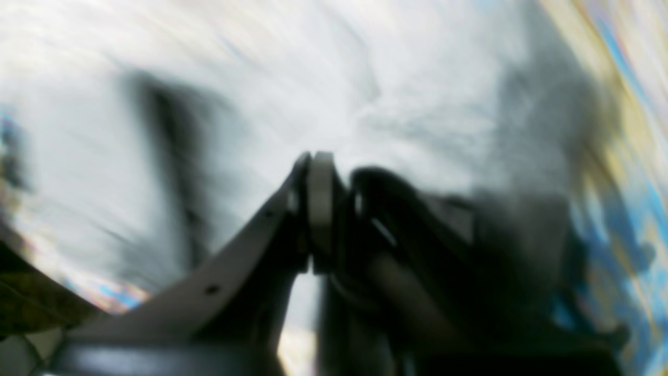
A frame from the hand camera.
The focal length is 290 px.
- does point (117, 286) sit closer to the lens than point (552, 89) does
True or false?
- false
- For the log: distance between point (552, 89) and point (201, 92)?
- 236 millimeters
- Of point (7, 101) and point (528, 62), which sits deeper in the scene?
- point (7, 101)
- what is distance of point (174, 51) to the camera
- 235 millimeters
- Along the viewing direction, how far away is point (201, 92)?
- 227 millimeters
